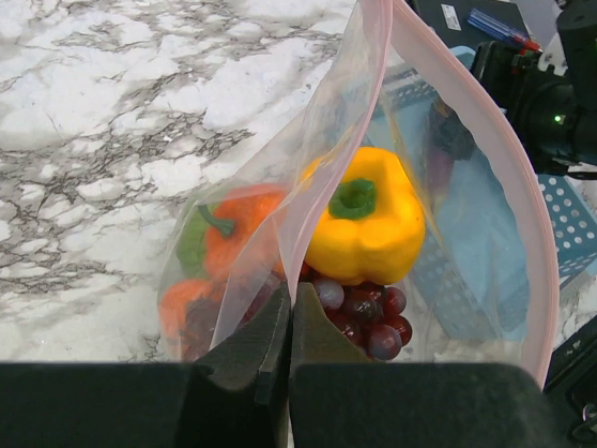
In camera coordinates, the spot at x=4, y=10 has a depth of 44 centimetres.
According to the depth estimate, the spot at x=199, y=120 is 46 centimetres from the camera.
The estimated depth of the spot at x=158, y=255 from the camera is 39 centimetres.
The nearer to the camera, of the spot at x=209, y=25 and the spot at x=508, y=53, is the spot at x=508, y=53.
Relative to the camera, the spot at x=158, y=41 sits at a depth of 48 centimetres.
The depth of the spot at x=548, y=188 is 48 centimetres.
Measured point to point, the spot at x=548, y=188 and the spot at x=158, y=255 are 44 centimetres apart.
